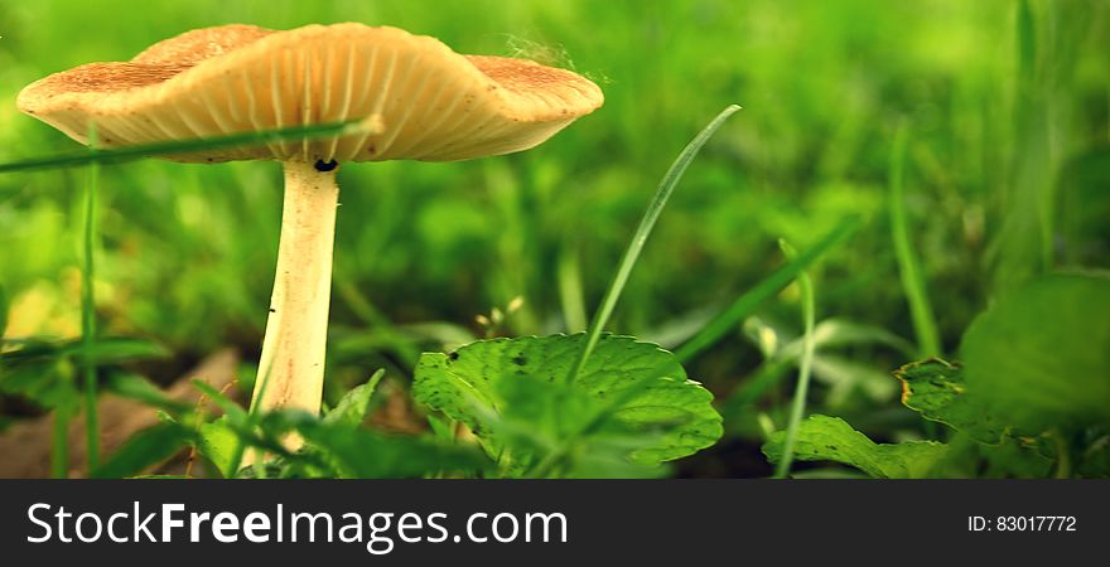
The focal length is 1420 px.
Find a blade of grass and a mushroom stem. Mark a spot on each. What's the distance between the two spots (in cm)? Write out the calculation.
Blade of grass: pixel (88, 315), depth ~ 12.9 cm
Mushroom stem: pixel (299, 295), depth ~ 14.3 cm
Offset in the image plane ~ 1.7 cm
Depth offset = 14.3 - 12.9 = 1.4 cm
Distance = sqrt(offset in the image plane**2 + depth offset**2) = sqrt(1.7**2 + 1.4**2) = 2.2 cm
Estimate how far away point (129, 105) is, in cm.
12.5
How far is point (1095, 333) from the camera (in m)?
0.12
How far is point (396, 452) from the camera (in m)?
0.12
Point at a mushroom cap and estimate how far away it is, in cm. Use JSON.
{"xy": [314, 93], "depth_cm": 13.0}
